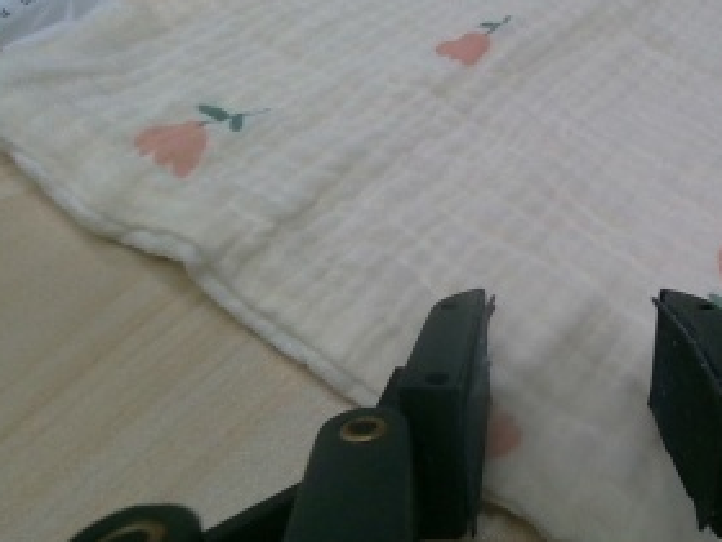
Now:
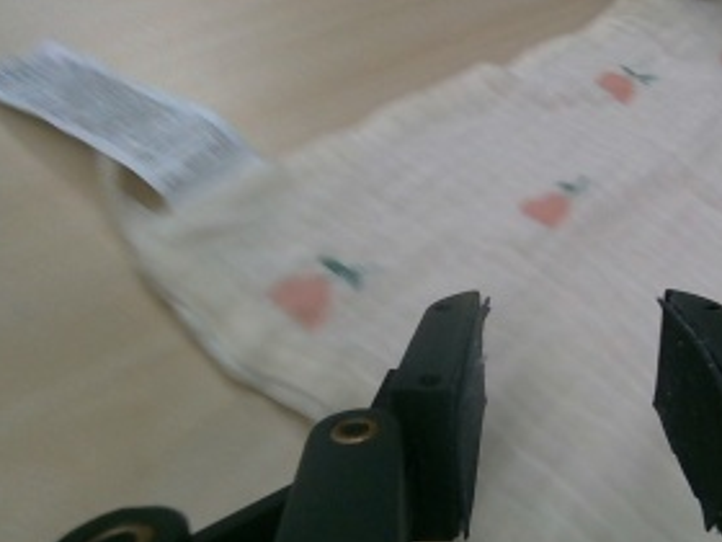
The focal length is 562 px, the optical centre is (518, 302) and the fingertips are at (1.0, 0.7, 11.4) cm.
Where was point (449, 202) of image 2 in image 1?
[352, 45]
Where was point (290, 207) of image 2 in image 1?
[159, 53]
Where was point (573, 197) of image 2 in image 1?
[497, 37]
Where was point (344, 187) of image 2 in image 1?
[225, 31]
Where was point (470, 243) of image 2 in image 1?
[376, 85]
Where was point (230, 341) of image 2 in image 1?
[83, 189]
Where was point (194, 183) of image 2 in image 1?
[32, 20]
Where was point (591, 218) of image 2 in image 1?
[518, 56]
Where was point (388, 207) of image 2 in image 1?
[278, 52]
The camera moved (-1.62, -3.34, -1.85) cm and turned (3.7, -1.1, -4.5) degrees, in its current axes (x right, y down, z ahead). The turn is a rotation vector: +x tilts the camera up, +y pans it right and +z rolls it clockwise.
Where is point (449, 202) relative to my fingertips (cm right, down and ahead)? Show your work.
In image 1: (352, 45)
Lens distortion: small
Corrected for the turn = (352, 45) rotated by (-3.7, 1.1, 4.5) degrees = (387, 78)
Parallax in y = 78 − 202 = -124 px
Pixels from centre = 78 − 302 = -224 px
Depth = (focal length × move down − pixels from centre × move ahead) ÷ parallax = (562 × (-3.34) − (-224) × (-1.85)) ÷ (-124) = (-1877.08 − 414.4) ÷ (-124) = -2291.48 ÷ (-124) = 18.5 cm
Right of the camera = (x − centre x) × depth ÷ focal length = (449 − 518) × 18.5 ÷ 562 = -2.3 cm
Down from the camera = (y − centre y) × depth ÷ focal length = (202 − 302) × 18.5 ÷ 562 = -3.3 cm
Offset = (right, down, depth) − fingertips = (-2.3, -3.3, 18.5) − (1.0, 0.7, 11.4) = (-3.3, -4.0, 7.1) cm
Between the fingers? no
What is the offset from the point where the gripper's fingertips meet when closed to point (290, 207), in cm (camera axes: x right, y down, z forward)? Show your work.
In image 1: (159, 53)
Lens distortion: small
Corrected for the turn = (159, 53) rotated by (-3.7, 1.1, 4.5) degrees = (202, 72)
Parallax in y = 72 − 207 = -135 px
Pixels from centre = 72 − 302 = -230 px
Depth = (focal length × move down − pixels from centre × move ahead) ÷ parallax = (562 × (-3.34) − (-230) × (-1.85)) ÷ (-135) = (-1877.08 − 425.5) ÷ (-135) = -2302.58 ÷ (-135) = 17.1 cm
Right of the camera = (x − centre x) × depth ÷ focal length = (290 − 518) × 17.1 ÷ 562 = -6.9 cm
Down from the camera = (y − centre y) × depth ÷ focal length = (207 − 302) × 17.1 ÷ 562 = -2.9 cm
Offset = (right, down, depth) − fingertips = (-6.9, -2.9, 17.1) − (1.0, 0.7, 11.4) = (-7.9, -3.6, 5.7) cm
Between the fingers? no
